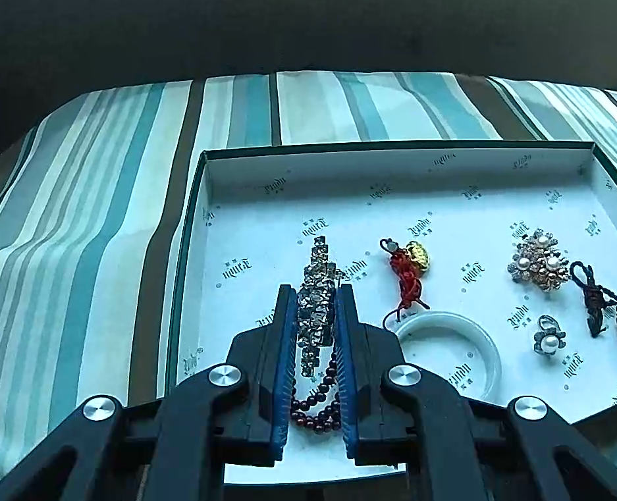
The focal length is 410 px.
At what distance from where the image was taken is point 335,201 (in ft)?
0.962

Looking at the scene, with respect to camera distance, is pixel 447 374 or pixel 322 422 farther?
pixel 447 374

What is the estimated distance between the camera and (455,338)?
0.737 ft

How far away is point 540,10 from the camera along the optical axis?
60.4cm

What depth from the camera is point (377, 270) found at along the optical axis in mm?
256

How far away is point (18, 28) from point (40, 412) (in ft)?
2.255

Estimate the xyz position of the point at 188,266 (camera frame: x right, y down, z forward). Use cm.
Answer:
(-6.9, 1.1, 22.8)

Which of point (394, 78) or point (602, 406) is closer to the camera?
point (602, 406)

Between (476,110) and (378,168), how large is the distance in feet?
0.634

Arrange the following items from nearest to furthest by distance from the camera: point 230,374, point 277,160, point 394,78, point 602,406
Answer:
1. point 230,374
2. point 602,406
3. point 277,160
4. point 394,78

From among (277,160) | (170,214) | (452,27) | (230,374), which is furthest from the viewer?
(452,27)

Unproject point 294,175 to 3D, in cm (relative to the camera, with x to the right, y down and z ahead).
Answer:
(-1.0, -5.5, 29.3)

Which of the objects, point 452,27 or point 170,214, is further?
point 452,27

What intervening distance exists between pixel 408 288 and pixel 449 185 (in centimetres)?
11.0

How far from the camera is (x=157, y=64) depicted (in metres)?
0.630

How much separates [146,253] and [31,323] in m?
0.098

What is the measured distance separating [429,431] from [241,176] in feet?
0.824

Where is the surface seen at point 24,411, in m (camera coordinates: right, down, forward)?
(-0.171, 0.104, 0.187)

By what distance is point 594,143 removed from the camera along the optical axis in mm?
288

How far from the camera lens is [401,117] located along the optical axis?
0.365 meters

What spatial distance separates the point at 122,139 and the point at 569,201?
0.428 metres

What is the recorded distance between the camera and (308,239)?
27.2cm

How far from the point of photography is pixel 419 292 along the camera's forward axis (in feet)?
0.778
